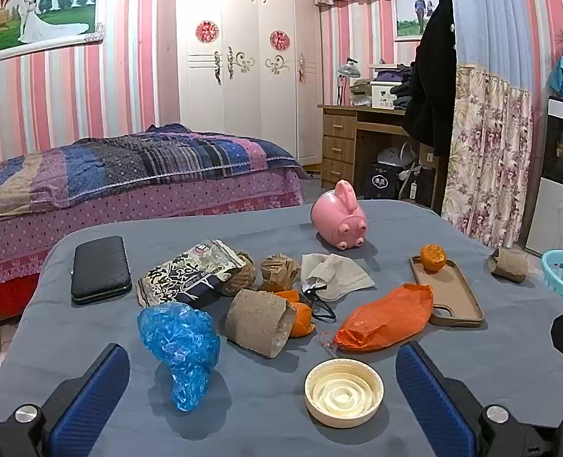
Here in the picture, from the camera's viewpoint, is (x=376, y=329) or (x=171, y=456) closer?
(x=171, y=456)

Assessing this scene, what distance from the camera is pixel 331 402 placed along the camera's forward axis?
0.738ft

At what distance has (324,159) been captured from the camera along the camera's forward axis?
2.805 m

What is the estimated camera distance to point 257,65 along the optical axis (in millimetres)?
2748

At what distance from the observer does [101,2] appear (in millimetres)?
2165

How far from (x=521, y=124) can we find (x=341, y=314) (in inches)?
68.18

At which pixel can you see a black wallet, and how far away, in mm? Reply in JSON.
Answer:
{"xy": [101, 274], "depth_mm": 368}

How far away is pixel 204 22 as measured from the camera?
2338 mm

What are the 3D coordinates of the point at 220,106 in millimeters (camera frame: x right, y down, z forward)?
(-514, -1070, 2663)

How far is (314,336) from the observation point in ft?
0.995

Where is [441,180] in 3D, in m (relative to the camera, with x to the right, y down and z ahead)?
(1.060, -0.332, 1.962)

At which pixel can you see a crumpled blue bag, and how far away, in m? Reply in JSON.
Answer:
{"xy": [179, 341], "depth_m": 0.222}

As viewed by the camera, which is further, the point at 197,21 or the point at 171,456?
the point at 197,21

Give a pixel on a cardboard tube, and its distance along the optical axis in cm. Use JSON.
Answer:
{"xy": [258, 323], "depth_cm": 27.9}

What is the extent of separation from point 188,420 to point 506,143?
1.751 metres

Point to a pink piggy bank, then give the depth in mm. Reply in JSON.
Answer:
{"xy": [339, 225], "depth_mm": 465}

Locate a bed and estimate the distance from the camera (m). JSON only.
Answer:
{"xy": [76, 194], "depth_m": 0.992}

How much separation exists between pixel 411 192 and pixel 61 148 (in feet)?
8.555

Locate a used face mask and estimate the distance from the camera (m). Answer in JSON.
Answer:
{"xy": [334, 273], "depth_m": 0.378}

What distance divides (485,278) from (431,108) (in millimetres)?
1660

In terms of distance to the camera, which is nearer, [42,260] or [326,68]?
[42,260]

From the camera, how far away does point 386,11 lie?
2404 millimetres

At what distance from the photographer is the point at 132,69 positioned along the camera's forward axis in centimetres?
261.4
